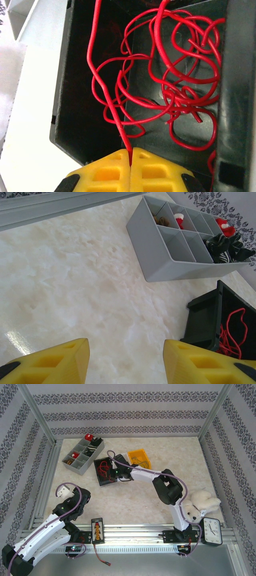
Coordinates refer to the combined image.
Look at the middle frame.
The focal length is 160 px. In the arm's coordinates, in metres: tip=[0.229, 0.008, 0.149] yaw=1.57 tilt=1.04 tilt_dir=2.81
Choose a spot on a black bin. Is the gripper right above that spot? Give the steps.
Black bin: pixel (204, 320)
Spot straight below the gripper: (74, 361)
Offset right in the image ≈ 0.203 m
Offset up in the image ≈ 0.070 m
Image right, in the arm's axes = (cos(yaw), sin(yaw)) = (cos(1.57), sin(1.57)) = (0.001, 1.000)
Image up, in the arm's axes = (-sin(yaw), cos(yaw)) = (-1.000, 0.001)
Move = offset right × image right + offset up × image up = 0.203 × (0.001, 1.000) + 0.070 × (-1.000, 0.001) = (-0.070, 0.203) m
Target = tip + move = (0.229, 0.008) + (-0.070, 0.203) = (0.159, 0.211) m
Length of the move = √((-0.070)² + 0.203²) = 0.215 m
Lined up (within 0.02 m)? 0.215 ≥ 0.02, so no
